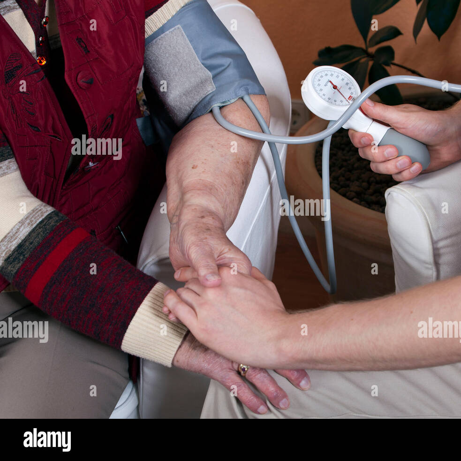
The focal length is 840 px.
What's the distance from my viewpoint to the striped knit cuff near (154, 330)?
That's 40.4 inches.

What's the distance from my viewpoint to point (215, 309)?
That's 37.4 inches.

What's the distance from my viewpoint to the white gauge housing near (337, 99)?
That's 40.6 inches.

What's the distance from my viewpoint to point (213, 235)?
That's 40.5 inches.

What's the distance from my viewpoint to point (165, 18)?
That's 45.1 inches.

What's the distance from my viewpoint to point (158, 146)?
That's 51.7 inches.

